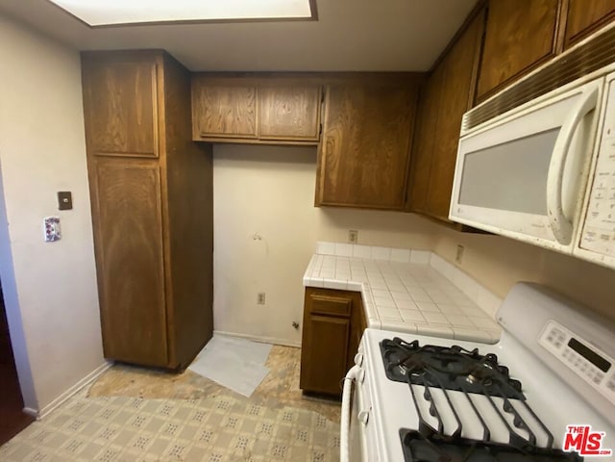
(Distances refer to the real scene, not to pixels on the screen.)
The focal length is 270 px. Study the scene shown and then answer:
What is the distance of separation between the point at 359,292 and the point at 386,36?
4.74 ft

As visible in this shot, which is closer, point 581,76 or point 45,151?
point 581,76

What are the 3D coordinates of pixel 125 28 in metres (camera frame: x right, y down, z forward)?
(-0.98, -1.09, 1.44)

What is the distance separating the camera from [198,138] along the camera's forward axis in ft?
6.63

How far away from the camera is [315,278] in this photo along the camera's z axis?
1.75 m

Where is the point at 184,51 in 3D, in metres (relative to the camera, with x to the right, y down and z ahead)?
(-0.77, -1.11, 1.66)

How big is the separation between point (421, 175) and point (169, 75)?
1744 millimetres

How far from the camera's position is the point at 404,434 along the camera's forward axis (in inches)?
25.7

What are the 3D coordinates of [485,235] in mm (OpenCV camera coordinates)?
(968, 23, 1449)

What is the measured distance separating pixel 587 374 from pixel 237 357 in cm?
226

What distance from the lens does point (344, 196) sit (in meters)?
1.95

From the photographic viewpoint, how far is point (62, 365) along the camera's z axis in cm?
178

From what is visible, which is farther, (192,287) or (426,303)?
(192,287)

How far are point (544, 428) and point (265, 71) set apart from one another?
2227 millimetres

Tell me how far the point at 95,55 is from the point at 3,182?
958mm

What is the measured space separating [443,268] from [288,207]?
1.33m

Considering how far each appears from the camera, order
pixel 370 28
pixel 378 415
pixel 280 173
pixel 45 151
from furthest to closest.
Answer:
pixel 280 173 > pixel 45 151 > pixel 370 28 > pixel 378 415

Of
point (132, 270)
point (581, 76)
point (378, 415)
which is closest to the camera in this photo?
point (581, 76)

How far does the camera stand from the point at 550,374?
0.80m

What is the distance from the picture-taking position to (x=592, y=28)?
0.58 meters

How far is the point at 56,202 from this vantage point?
167 centimetres

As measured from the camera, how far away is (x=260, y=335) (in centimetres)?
260

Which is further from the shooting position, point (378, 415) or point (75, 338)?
point (75, 338)
